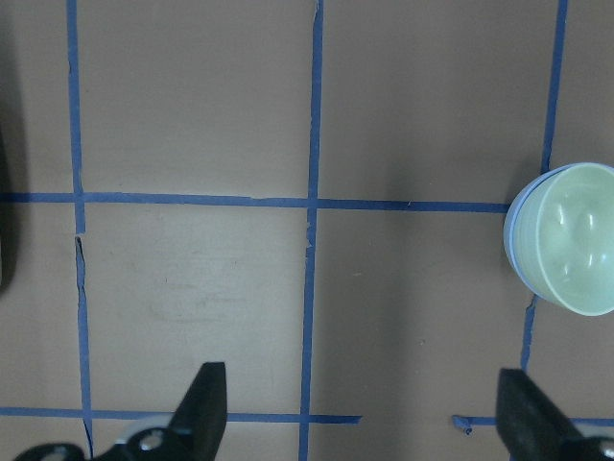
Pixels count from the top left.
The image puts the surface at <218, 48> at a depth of 17.5 inches.
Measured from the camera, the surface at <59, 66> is 17.5 inches away.
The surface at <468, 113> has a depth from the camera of 17.9 inches.
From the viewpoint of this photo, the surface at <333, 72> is 17.6 inches away.
